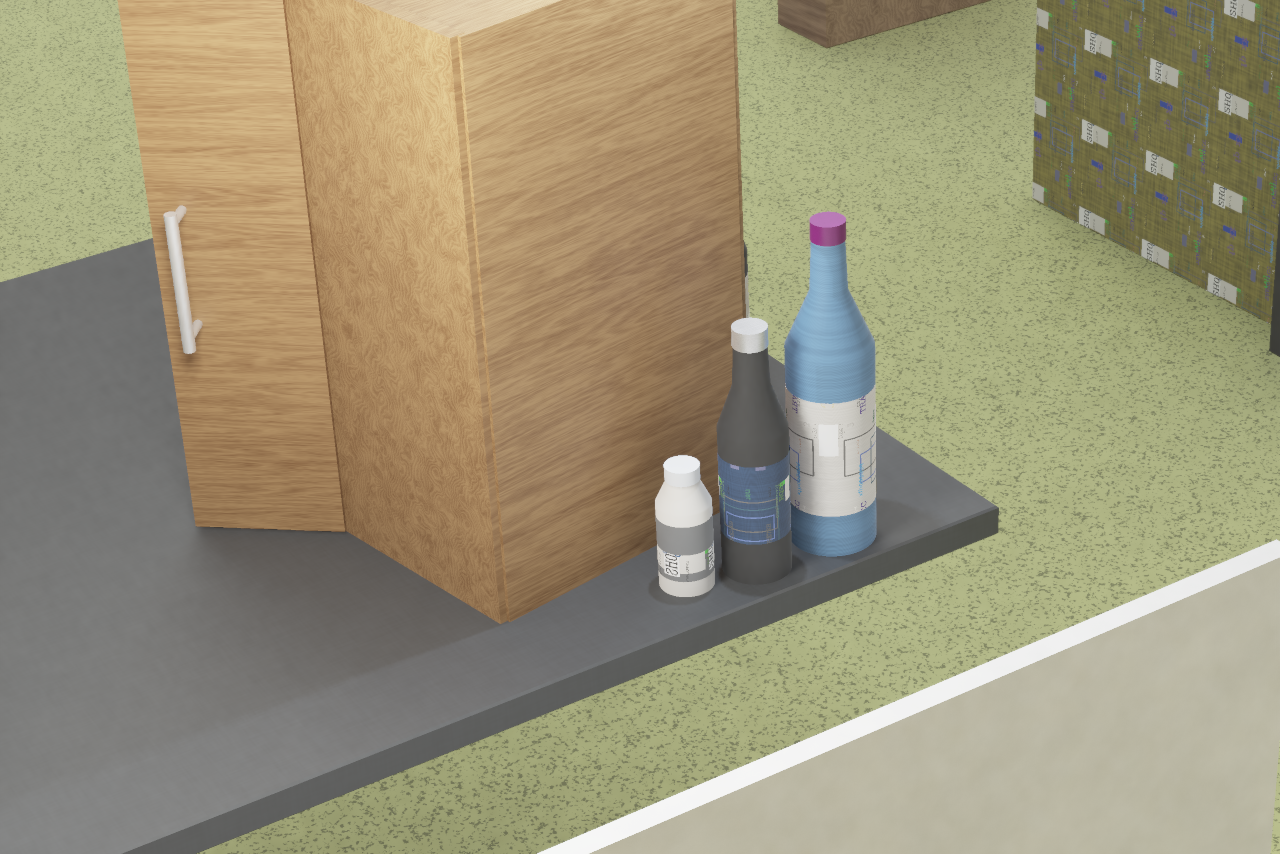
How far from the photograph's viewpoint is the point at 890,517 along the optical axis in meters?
2.44

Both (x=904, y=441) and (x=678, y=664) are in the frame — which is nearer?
(x=678, y=664)

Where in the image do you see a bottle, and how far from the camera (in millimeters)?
(831, 405), 2313 millimeters

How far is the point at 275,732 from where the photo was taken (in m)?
2.20

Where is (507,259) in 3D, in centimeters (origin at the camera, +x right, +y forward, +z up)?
(-10.4, 217.6, 13.1)

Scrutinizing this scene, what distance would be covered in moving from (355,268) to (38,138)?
2.84 meters

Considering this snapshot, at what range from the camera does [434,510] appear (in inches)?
91.83

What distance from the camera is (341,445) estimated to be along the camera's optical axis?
241.1 centimetres

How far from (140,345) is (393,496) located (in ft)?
1.72

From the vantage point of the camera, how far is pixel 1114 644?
2.06 metres

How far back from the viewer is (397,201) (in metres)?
2.20

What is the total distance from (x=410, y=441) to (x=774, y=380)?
1.550ft

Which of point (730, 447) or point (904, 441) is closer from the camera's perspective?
point (730, 447)

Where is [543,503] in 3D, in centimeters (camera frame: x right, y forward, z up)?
(-8.0, 230.0, -6.3)

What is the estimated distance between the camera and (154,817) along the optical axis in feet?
6.93

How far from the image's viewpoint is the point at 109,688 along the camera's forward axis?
226.5 centimetres

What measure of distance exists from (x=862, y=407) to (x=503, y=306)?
332 millimetres

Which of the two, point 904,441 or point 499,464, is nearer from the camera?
point 499,464
